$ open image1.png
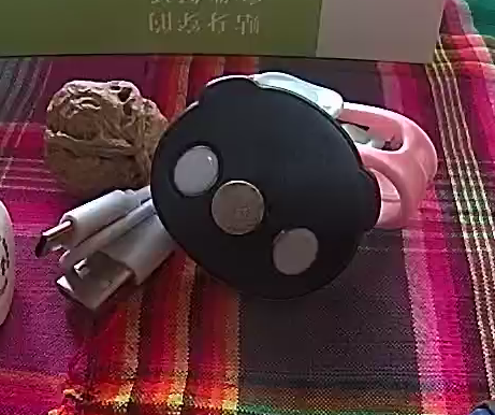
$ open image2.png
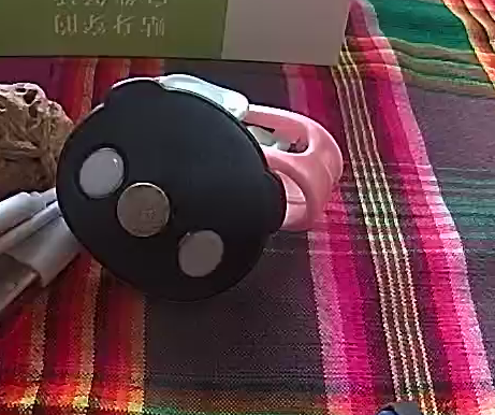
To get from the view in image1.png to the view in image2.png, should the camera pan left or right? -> Right
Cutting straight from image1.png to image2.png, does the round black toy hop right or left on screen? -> Left
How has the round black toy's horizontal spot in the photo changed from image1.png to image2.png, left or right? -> Left
